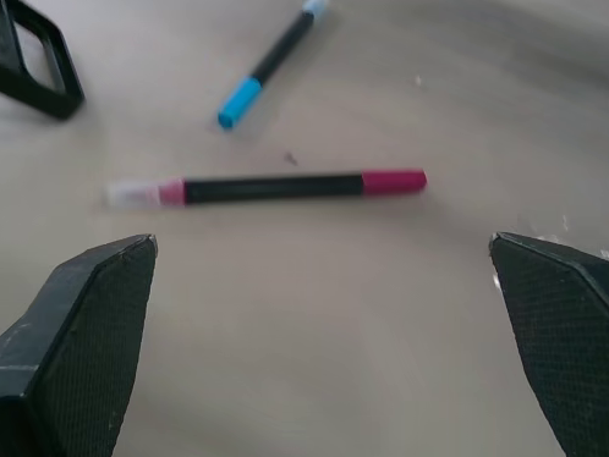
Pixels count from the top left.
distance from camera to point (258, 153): 8.9 in.
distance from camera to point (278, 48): 10.7 in.
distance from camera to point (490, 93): 11.1 in.
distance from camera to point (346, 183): 8.5 in.
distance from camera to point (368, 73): 10.9 in.
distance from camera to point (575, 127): 10.7 in.
